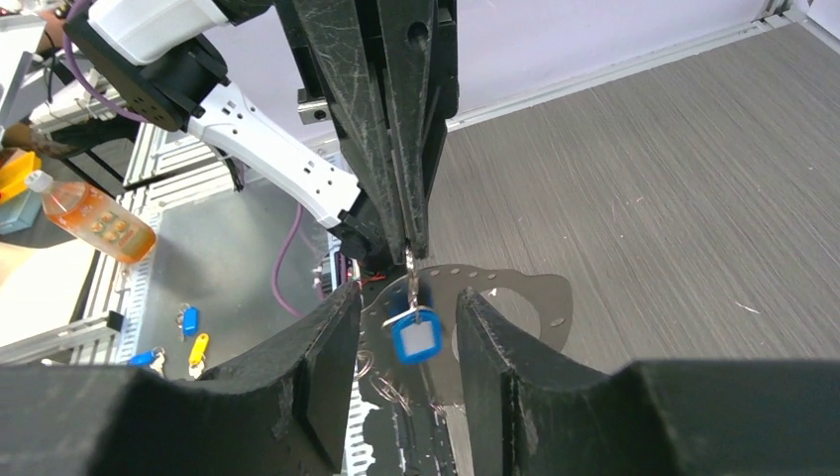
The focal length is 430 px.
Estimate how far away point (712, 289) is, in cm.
51.1
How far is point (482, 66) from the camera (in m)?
0.764
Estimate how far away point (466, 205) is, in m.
0.664
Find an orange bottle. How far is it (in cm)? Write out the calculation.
Position in the image: (93, 221)
Edge pixels: (75, 236), (103, 192)
Apparent span = √((103 − 75)² + (236 − 192)²) = 52 px
True span ≈ 8.0 cm
Depth = focal length × true span / apparent span = 430 × 8.0 / 52 = 66.2 cm
